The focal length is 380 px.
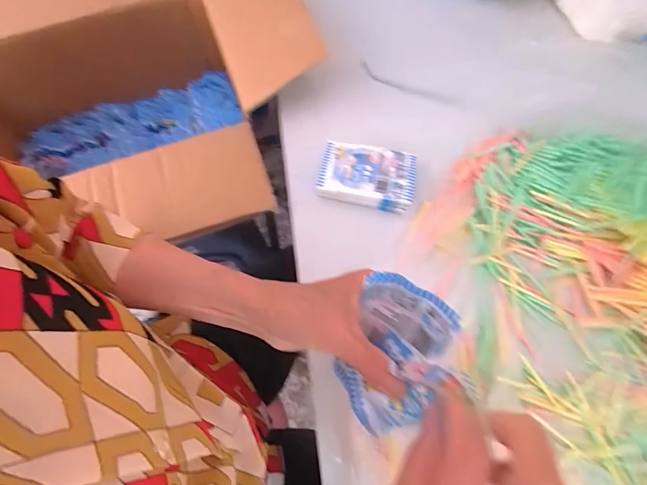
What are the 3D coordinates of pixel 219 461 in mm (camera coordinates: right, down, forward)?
(-83, 175, 306)

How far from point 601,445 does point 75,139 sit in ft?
2.72

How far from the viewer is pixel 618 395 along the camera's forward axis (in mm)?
360

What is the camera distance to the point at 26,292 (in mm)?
200

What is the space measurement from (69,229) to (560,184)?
47.3 cm

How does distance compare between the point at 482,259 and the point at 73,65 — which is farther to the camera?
the point at 73,65

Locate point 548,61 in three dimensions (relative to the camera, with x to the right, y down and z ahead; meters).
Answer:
(0.252, -0.203, 0.431)

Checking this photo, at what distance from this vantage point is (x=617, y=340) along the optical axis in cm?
37.9

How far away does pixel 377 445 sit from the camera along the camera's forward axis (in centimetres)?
32.0

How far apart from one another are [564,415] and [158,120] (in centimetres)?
72.1

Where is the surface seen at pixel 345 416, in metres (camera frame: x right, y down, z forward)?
(0.019, 0.153, 0.339)

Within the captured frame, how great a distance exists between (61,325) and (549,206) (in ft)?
1.47

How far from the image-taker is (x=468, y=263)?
0.41 metres

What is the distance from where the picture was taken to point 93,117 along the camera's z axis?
66.3 centimetres

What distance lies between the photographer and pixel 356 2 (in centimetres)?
86.9

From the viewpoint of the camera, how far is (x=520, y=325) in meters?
0.39

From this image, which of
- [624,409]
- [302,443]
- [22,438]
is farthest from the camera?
[302,443]

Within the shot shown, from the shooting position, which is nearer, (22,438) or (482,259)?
(22,438)

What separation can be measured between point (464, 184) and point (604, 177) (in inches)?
5.49

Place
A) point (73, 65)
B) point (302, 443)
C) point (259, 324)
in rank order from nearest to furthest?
point (259, 324) → point (302, 443) → point (73, 65)

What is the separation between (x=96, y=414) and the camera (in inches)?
8.21

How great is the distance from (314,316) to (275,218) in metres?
0.92

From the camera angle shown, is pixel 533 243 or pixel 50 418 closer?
pixel 50 418
